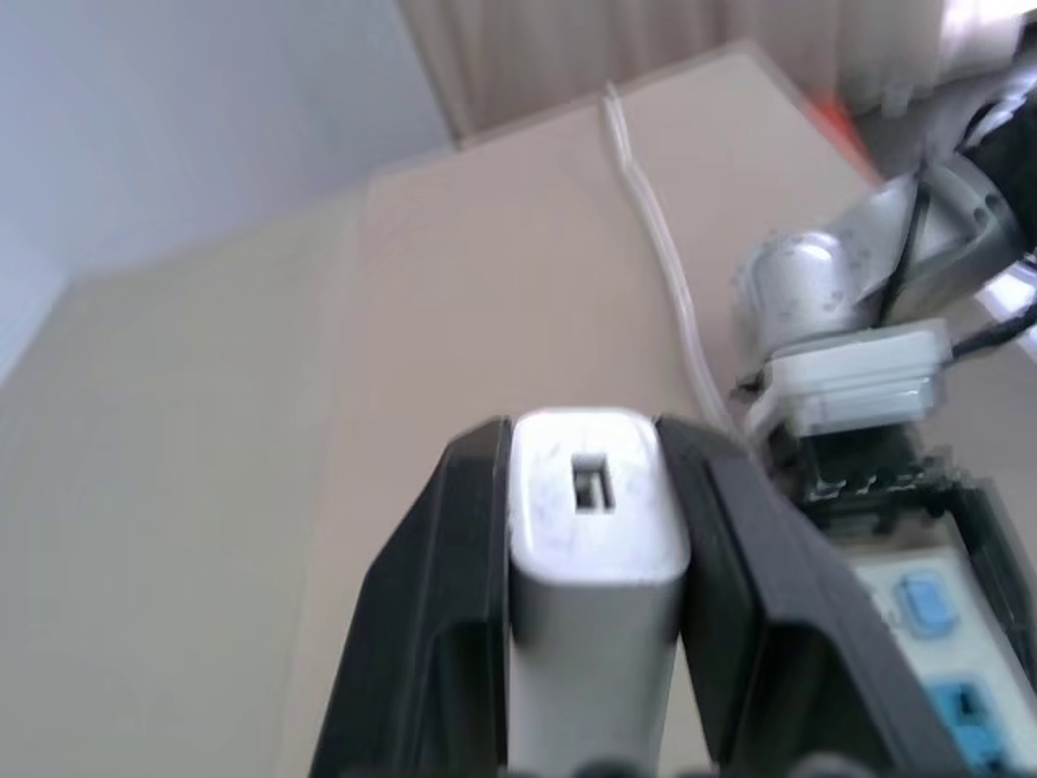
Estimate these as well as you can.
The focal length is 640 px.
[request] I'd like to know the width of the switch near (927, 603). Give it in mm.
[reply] 15
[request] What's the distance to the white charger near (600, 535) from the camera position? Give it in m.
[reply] 0.074
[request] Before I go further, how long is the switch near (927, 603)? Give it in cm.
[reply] 2.2
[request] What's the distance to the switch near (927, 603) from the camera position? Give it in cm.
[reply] 22.0
